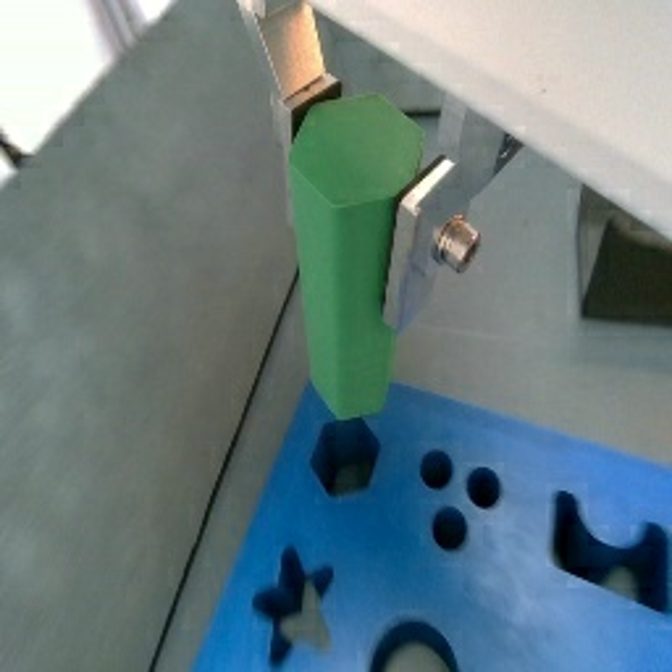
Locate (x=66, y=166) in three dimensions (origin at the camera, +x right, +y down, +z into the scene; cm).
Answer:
(-19.2, -9.5, 29.9)

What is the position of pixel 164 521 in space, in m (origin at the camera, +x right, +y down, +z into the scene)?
(-0.114, 0.095, 0.283)

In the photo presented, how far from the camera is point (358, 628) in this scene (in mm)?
203

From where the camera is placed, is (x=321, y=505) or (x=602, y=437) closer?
(x=321, y=505)

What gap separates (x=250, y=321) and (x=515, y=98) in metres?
0.310

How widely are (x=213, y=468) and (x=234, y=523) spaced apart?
0.119 ft

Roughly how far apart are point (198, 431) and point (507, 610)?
223 millimetres

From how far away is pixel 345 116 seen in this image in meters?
0.122

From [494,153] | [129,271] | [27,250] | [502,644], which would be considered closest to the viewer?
[494,153]

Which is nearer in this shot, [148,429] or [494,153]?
[494,153]

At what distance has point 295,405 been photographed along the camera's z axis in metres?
0.337

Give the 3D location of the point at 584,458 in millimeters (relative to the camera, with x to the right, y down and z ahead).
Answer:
(138, 48, 220)

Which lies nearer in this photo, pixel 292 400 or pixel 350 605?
pixel 350 605

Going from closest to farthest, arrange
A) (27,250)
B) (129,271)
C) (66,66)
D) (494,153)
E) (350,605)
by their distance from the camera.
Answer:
(494,153) < (350,605) < (27,250) < (129,271) < (66,66)

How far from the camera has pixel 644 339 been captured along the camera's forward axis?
0.300 m

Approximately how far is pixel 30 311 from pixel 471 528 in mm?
287

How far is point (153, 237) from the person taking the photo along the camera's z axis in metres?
0.326

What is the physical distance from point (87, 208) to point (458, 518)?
11.74 inches

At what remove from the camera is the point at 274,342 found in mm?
375

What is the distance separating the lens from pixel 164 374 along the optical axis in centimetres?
30.6

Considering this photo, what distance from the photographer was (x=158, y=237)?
0.329 meters

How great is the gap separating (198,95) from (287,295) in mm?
163

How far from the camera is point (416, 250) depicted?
0.110 m
